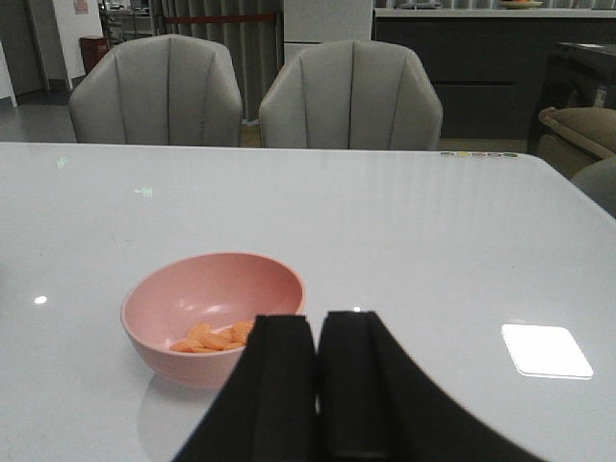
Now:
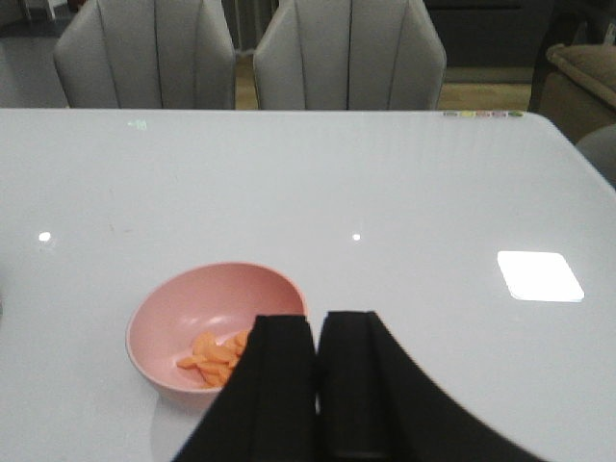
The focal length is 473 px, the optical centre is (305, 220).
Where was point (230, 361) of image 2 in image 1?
[225, 348]
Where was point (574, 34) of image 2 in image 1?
[564, 103]
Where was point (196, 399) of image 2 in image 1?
[190, 368]
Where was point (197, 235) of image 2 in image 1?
[198, 244]
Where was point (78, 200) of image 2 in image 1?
[81, 214]
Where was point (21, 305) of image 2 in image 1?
[15, 299]
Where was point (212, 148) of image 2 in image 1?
[216, 175]
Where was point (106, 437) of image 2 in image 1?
[91, 417]
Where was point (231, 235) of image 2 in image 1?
[231, 245]
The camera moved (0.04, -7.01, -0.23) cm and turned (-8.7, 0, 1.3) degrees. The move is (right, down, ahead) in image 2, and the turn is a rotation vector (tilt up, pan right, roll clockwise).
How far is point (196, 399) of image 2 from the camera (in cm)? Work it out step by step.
Match in image 1: (190, 368)
Lens distortion: small
Corrected for the turn = (190, 368) rotated by (8.7, 0, -1.3) degrees = (196, 295)
Disparity in y = 295 − 399 = -104 px
Pixels from centre = 295 − 220 = 75 px
Depth = (focal length × move down − pixels from centre × move ahead) ÷ disparity = (473 × (-7.01) − 75 × (-0.23)) ÷ (-104) = (-3315.73 − (-17.25)) ÷ (-104) = -3298.48 ÷ (-104) = 31.7 cm
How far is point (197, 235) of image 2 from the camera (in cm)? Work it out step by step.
Match in image 1: (198, 244)
Lens distortion: small
Corrected for the turn = (198, 244) rotated by (8.7, 0, -1.3) degrees = (197, 174)
Disparity in y = 174 − 235 = -61 px
Pixels from centre = 174 − 220 = -46 px
Depth = (focal length × move down − pixels from centre × move ahead) ÷ disparity = (473 × (-7.01) − (-46) × (-0.23)) ÷ (-61) = (-3315.73 − 10.58) ÷ (-61) = -3326.31 ÷ (-61) = 54.5 cm
